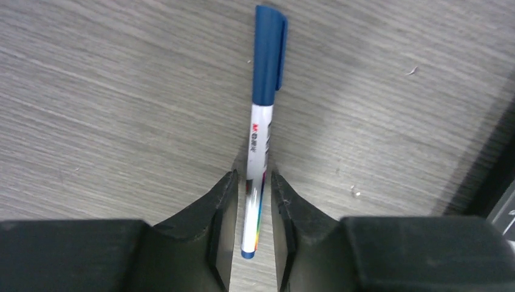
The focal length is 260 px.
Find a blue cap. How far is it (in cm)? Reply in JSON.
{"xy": [271, 19], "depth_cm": 10.9}
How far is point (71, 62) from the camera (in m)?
0.124
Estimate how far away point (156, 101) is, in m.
0.131
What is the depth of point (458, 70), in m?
0.121
